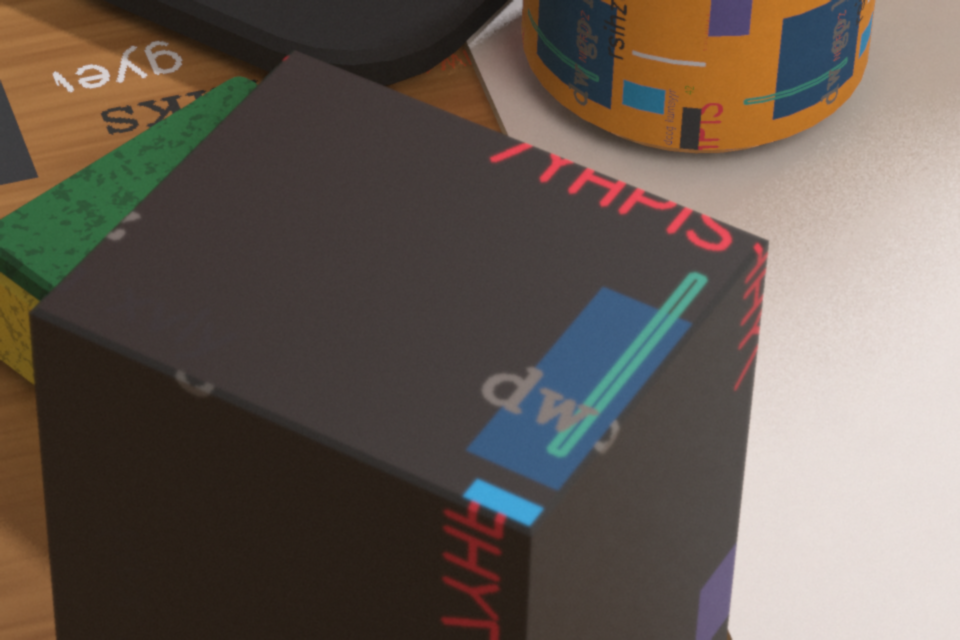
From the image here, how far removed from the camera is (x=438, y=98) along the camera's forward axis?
2.347 ft

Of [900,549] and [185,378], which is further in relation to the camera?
[900,549]

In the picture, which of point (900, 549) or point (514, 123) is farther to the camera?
point (514, 123)

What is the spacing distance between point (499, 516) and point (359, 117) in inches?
3.04

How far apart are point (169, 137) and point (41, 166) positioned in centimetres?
4.8

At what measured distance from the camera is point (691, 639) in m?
0.524

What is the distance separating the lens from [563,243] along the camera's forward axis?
1.585 ft

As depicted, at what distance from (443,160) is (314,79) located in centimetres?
2.5

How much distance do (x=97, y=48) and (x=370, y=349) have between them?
10.63 inches

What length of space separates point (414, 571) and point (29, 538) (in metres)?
0.179

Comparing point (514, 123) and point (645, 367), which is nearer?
point (645, 367)

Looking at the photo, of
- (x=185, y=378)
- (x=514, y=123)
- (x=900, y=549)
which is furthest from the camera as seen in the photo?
(x=514, y=123)

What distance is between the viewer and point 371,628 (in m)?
0.474

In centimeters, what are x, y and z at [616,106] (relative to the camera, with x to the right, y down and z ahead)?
(2.6, -4.1, 69.1)

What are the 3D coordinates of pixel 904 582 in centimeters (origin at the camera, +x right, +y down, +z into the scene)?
(7.3, 4.5, 62.1)

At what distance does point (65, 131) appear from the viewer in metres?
0.705

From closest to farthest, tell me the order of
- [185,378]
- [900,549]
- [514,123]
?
[185,378] → [900,549] → [514,123]

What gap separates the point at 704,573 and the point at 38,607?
146 mm

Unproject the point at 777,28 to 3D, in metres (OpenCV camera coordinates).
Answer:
(0.055, -0.054, 0.675)

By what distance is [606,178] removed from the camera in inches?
19.41

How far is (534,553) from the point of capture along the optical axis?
1.472 ft

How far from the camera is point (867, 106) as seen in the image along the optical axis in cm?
71.3

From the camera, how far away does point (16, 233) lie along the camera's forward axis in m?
0.639
